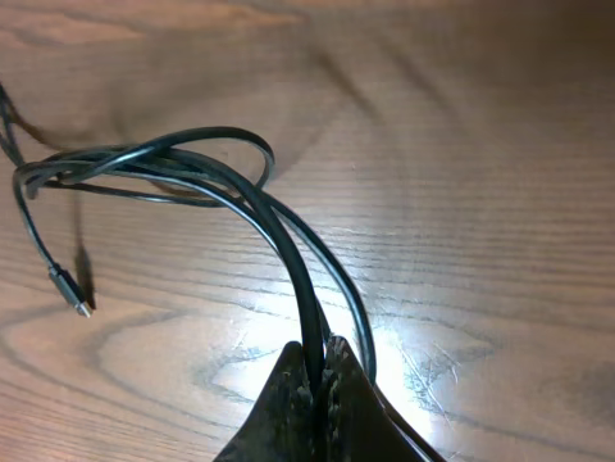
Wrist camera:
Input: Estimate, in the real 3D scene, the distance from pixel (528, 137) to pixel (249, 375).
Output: 21.6cm
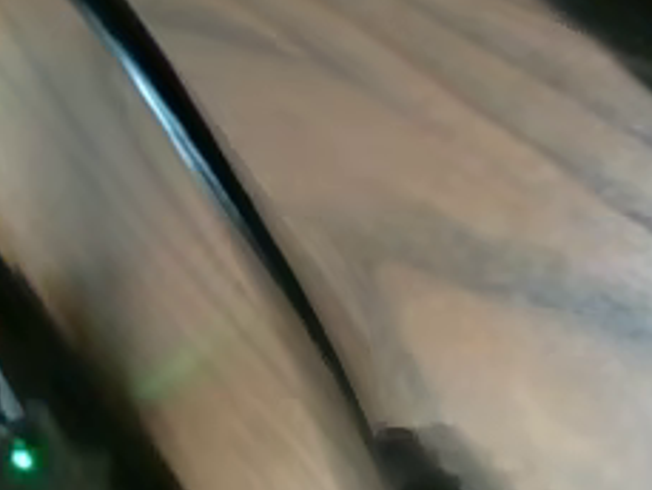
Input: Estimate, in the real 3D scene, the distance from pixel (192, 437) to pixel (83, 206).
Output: 8.4cm
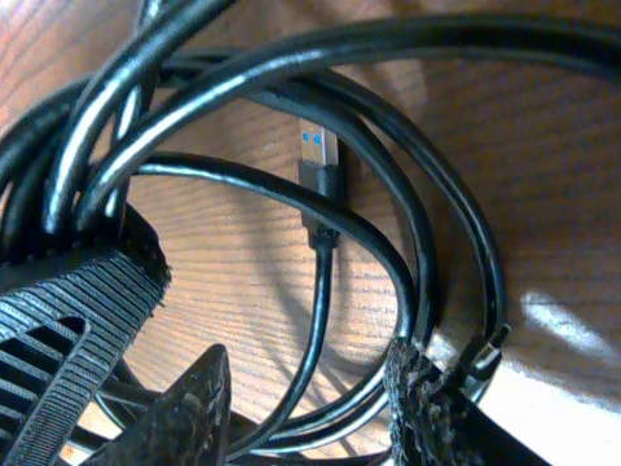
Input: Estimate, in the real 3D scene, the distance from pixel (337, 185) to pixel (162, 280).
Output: 4.7cm
